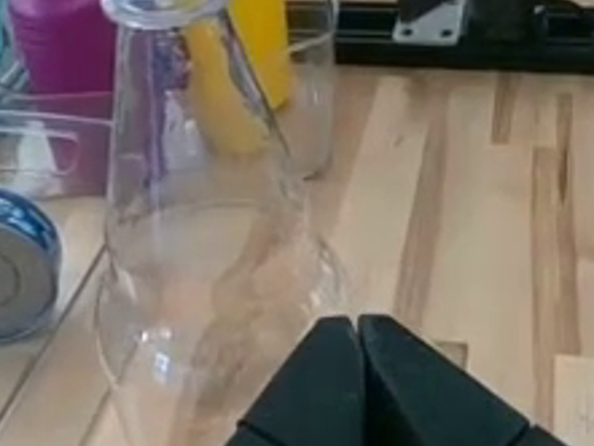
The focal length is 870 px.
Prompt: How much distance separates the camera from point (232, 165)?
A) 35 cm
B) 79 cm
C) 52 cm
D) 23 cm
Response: D

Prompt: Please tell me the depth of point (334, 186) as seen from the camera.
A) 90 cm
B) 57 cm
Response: B

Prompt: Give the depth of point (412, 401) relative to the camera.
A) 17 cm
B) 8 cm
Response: B

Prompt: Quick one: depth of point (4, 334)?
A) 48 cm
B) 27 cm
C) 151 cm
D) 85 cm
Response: A

